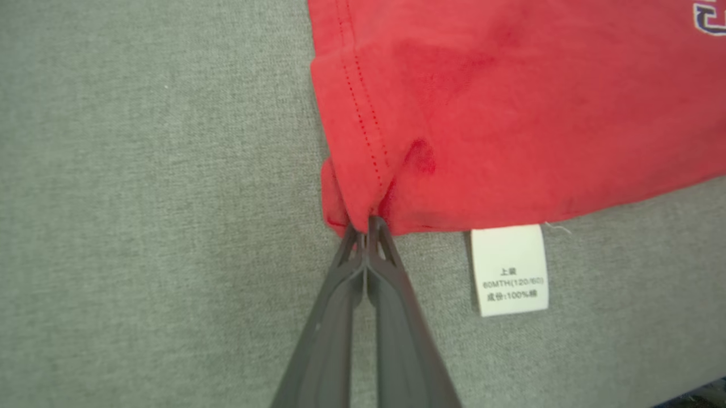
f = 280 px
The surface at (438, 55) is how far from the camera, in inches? 4.2 inches.
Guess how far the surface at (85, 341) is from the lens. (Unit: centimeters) The depth is 8.8 centimeters.
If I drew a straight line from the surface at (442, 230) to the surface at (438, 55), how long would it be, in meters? That's roughly 0.068 meters.
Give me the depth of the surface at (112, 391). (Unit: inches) It's roughly 3.4 inches from the lens.
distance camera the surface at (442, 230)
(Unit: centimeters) Its depth is about 10.3 centimeters.
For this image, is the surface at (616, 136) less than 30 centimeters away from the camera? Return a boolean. True
